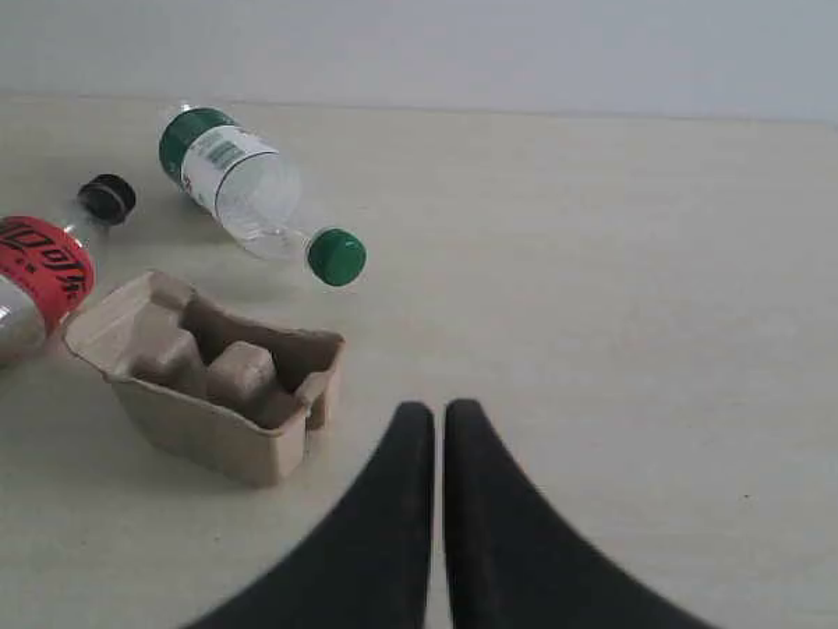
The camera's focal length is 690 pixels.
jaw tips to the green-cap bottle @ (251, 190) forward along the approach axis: 34cm
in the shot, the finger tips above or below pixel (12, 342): below
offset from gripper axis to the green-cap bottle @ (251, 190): left 12cm and down 4cm
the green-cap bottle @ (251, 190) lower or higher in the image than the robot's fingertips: higher
